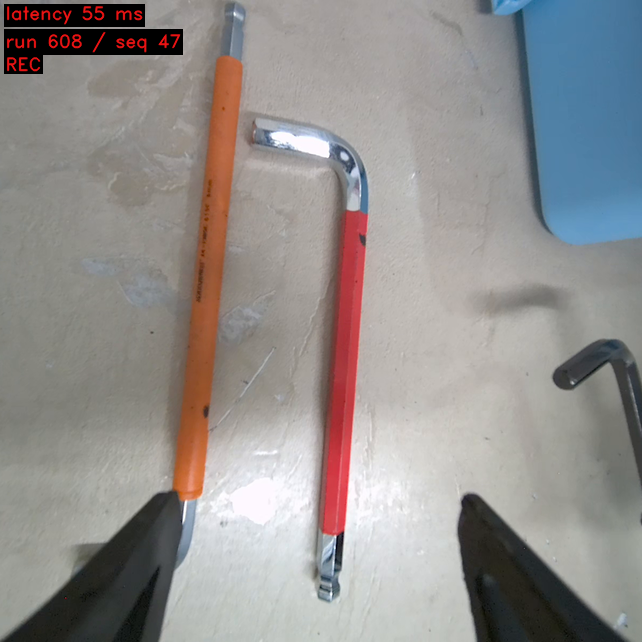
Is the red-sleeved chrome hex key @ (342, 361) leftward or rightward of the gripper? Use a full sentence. For alignment with the red-sleeved chrome hex key @ (342, 361), the direction of travel is right.
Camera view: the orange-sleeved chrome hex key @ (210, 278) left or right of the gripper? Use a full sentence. To reach the orange-sleeved chrome hex key @ (210, 278), the hand has to go left.
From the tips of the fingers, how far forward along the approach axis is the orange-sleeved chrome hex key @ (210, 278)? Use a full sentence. In the pointing direction, the distance still to close between the jaws and the orange-sleeved chrome hex key @ (210, 278) is 6.5 cm.
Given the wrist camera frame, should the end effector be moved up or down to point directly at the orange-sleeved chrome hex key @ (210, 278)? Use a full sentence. In my own camera frame, to point at the orange-sleeved chrome hex key @ (210, 278) I have to go up.
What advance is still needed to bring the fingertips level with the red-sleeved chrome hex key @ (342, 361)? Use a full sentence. The axial distance from the jaws to the red-sleeved chrome hex key @ (342, 361) is 6.4 cm.
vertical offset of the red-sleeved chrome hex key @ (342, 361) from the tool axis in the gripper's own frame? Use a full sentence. The TCP, moving up or down in the tool frame to center on the red-sleeved chrome hex key @ (342, 361), needs to go 0.2 cm up.
